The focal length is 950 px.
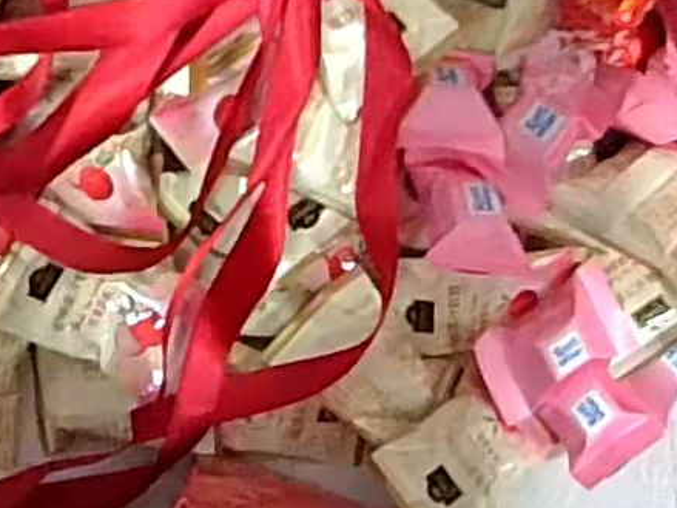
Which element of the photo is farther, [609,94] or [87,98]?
[609,94]

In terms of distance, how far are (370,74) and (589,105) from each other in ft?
0.258

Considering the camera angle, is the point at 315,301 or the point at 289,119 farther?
the point at 315,301

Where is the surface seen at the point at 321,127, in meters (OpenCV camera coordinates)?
(-0.005, -0.037, 0.290)

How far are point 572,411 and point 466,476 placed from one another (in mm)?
47

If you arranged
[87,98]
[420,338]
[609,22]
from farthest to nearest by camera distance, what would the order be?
[420,338]
[609,22]
[87,98]

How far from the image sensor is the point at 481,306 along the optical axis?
0.322 m

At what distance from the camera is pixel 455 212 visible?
0.302 metres

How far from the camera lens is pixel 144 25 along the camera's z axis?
0.249m

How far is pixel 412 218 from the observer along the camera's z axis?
322mm

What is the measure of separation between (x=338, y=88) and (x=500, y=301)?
94mm

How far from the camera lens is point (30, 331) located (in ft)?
1.000

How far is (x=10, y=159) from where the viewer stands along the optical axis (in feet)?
0.840

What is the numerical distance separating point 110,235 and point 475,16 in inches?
5.52

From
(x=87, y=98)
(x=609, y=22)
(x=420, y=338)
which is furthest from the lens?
(x=420, y=338)

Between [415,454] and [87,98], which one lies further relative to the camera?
[415,454]

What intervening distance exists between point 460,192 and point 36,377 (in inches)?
6.16

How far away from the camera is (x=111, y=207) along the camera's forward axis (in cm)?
30.9

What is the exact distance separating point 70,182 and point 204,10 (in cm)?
8.6

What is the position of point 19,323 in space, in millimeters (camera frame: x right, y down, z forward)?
(-102, 22, 305)

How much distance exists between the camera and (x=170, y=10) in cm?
24.9

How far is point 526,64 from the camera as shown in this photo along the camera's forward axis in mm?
319

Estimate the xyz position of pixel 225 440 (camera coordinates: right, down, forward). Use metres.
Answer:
(-0.039, 0.064, 0.325)
